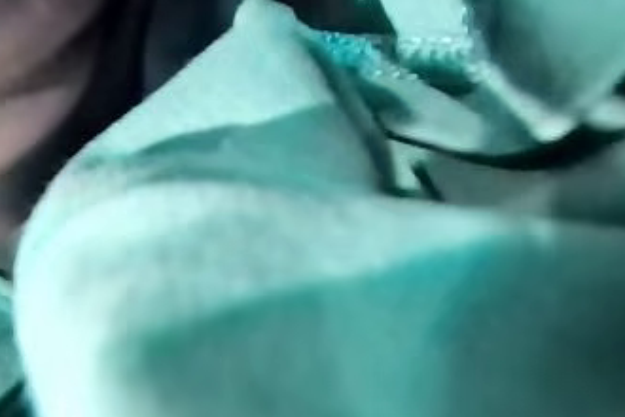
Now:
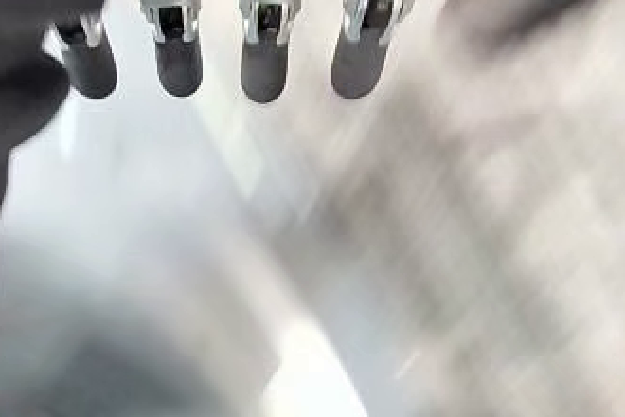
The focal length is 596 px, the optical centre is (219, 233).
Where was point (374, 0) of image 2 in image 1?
moved
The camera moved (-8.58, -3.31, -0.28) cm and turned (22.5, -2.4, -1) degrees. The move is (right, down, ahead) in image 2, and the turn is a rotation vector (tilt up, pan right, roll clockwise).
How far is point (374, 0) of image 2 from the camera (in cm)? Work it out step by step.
In image 1: it moved, so can't triangulate
Estimated depth ≈ 13.2 cm
